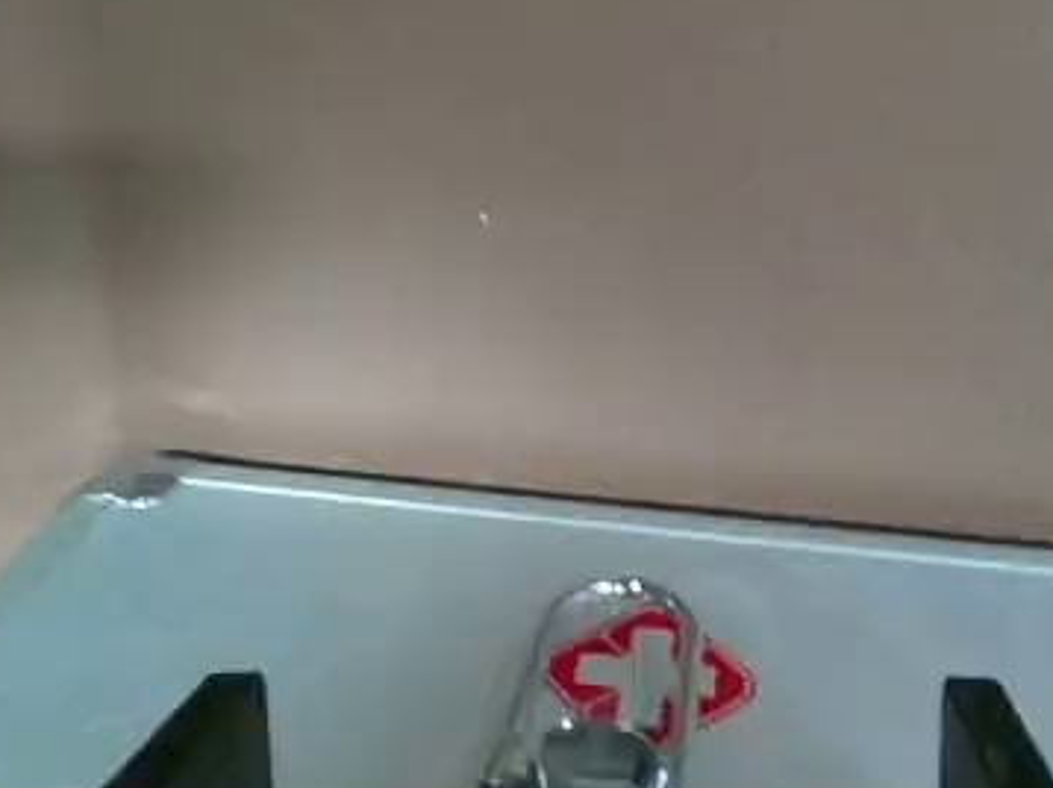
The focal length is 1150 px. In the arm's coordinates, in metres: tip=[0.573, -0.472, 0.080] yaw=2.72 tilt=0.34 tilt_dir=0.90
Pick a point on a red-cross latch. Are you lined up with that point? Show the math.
Red-cross latch: at (613, 692)
Going straight down, the gripper lands at: (612, 694)
Gap right in the picture ≈ -0.004 m
Gap up in the picture ≈ -0.020 m
Picture right, in the arm's axes = (cos(yaw), sin(yaw)) = (cos(2.72), sin(2.72)) = (-0.912, 0.409)
Picture up, in the arm's axes = (-sin(yaw), cos(yaw)) = (-0.409, -0.912)
Move = gap right × picture right + gap up × picture up = -0.004 × (-0.912, 0.409) + (-0.020) × (-0.409, -0.912) = (0.012, 0.017) m
Goal = tip + move = (0.573, -0.472) + (0.012, 0.017) = (0.585, -0.455) m
Distance to move = √(0.012² + 0.017²) = 0.021 m
Lined up (within 0.02 m)? 0.021 ≥ 0.02, so no
